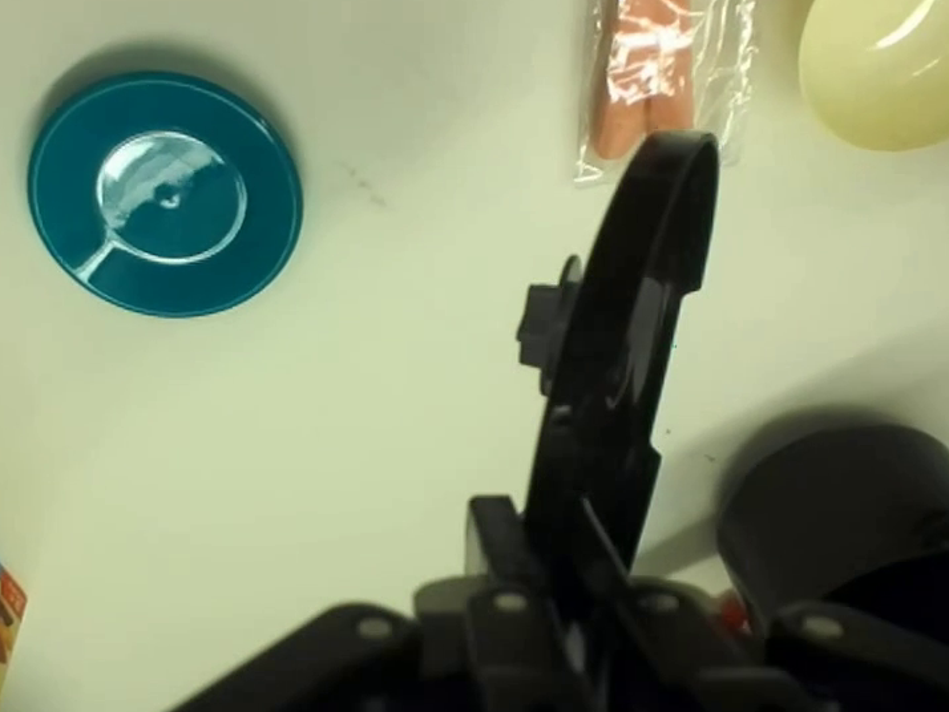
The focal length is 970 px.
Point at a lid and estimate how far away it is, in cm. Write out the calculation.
Location: (164, 189)
Opposite edges: (29, 195), (301, 195)
Apparent size = 301 - 29 = 272 px
Actual size ~ 9.8 cm
Distance from the camera = focal length * actual size / apparent size = 970 * 9.8 / 272 = 34.9 cm
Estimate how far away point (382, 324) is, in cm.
40.1
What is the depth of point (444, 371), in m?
0.42
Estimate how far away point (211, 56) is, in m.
0.33
